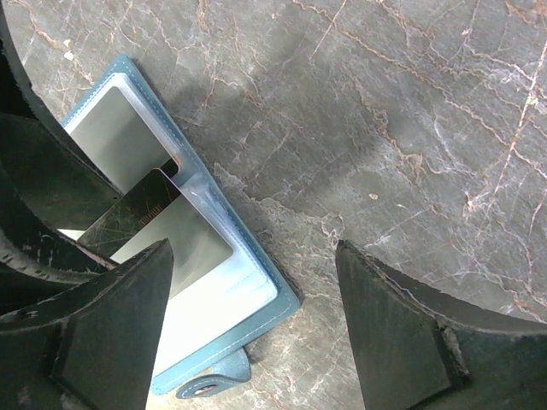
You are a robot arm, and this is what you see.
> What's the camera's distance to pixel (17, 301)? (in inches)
Roughly 4.3 inches.
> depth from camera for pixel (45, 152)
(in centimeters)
I'd say 13.5 centimeters.
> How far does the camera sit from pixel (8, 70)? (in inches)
That's 4.3 inches.
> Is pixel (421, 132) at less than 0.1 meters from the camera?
no
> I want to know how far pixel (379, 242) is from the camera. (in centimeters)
Approximately 16.5 centimeters.
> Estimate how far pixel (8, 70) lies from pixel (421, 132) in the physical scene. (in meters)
~0.151 meters
